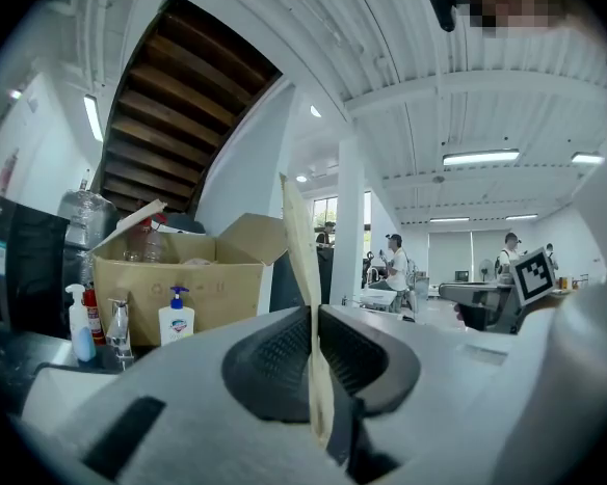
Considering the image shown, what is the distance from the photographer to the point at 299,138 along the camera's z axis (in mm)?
4521

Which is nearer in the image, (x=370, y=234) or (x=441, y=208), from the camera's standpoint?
(x=441, y=208)

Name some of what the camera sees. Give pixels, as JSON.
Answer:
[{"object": "packet", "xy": [301, 278]}]

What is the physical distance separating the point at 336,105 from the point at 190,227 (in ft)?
5.67

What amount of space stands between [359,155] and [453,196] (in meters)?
3.30

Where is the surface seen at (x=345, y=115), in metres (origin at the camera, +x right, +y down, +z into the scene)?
(0.432, -1.318, 1.306)

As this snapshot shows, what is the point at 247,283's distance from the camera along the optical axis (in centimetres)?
52.4

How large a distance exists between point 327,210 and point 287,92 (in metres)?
5.90

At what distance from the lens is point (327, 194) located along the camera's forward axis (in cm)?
689.8

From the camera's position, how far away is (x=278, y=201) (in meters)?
0.95

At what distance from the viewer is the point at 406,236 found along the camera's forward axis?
16.186ft

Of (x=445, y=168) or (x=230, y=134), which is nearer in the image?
(x=230, y=134)

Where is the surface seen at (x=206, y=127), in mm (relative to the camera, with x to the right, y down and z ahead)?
(-1030, -1183, 1245)

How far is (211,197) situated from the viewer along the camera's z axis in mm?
1685

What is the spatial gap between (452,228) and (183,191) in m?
7.01

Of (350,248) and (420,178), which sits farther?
(420,178)

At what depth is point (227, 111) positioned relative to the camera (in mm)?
1189

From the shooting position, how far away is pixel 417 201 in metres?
3.51
